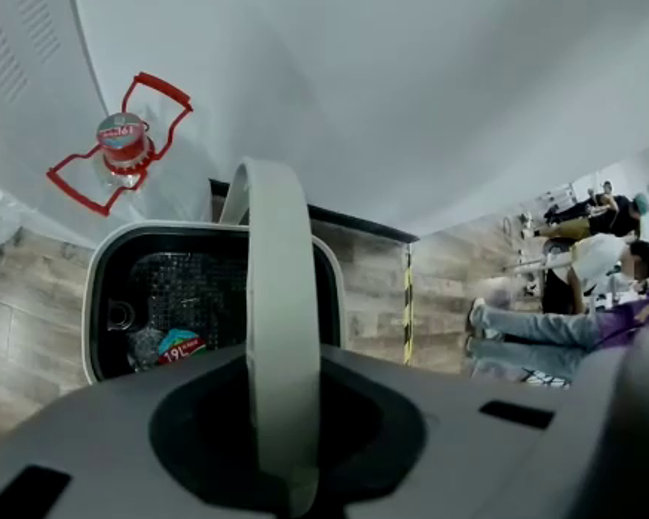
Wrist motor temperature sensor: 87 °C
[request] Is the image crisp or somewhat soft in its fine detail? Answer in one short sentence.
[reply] The image is somewhat soft, with little fine detail.
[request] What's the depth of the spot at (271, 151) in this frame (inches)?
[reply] ~19.5 inches
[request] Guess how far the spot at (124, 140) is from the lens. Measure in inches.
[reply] ~6.9 inches
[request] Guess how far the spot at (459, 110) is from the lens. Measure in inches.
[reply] ~13.9 inches
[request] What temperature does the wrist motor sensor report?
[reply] 87 °C
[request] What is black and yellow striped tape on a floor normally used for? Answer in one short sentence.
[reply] It is normally used to mark a hazard or the boundary of an area.
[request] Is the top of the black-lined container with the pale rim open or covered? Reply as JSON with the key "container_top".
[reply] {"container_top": "open"}
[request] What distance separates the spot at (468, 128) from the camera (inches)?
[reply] ~15.6 inches
